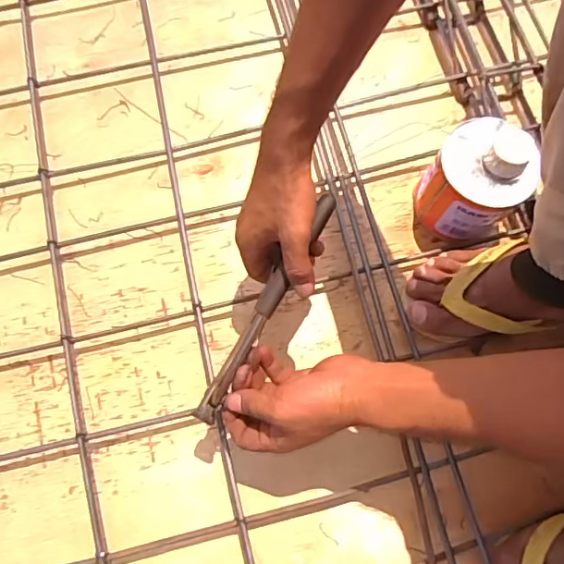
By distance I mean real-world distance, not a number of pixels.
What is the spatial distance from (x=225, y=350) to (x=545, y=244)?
320 mm

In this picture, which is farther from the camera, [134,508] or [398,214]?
[398,214]

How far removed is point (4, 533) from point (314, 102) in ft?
1.599

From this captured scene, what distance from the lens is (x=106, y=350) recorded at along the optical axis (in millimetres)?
553

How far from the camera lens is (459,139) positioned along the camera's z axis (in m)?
0.548

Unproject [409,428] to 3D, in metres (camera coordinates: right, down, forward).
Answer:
(0.093, 0.108, 0.378)

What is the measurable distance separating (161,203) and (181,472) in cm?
30.1

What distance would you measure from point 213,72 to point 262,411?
17.87 inches

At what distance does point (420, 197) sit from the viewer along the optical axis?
60.3 cm

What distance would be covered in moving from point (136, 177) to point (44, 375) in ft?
0.826

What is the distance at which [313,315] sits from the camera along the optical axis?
1.882 ft

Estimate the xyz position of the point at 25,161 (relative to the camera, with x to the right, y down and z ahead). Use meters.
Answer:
(-0.309, -0.144, 0.626)

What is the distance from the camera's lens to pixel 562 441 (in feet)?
1.033

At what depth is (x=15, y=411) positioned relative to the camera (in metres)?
0.529

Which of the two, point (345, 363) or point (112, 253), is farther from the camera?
point (112, 253)

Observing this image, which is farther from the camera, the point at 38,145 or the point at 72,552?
the point at 38,145

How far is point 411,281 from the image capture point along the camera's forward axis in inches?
21.99

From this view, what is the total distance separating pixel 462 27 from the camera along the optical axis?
2.325 feet

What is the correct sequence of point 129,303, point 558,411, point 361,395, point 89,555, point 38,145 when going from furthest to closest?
point 38,145, point 129,303, point 89,555, point 361,395, point 558,411

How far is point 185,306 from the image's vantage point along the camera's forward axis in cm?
57.1

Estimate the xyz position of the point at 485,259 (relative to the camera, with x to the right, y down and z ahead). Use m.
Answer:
(0.206, -0.022, 0.538)

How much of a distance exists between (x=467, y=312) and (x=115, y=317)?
0.371 m

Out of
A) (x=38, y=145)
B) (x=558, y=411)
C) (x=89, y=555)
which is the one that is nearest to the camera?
(x=558, y=411)
